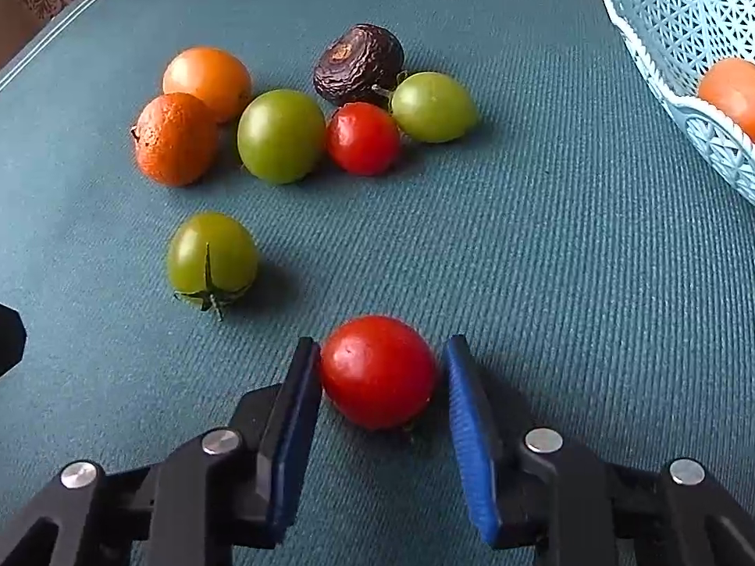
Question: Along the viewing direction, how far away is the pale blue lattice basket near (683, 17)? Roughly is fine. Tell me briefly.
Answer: Roughly 0.19 m.

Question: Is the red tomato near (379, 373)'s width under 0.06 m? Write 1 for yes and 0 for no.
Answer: 1

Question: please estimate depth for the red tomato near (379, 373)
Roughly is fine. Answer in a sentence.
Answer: The depth is 0.11 m.

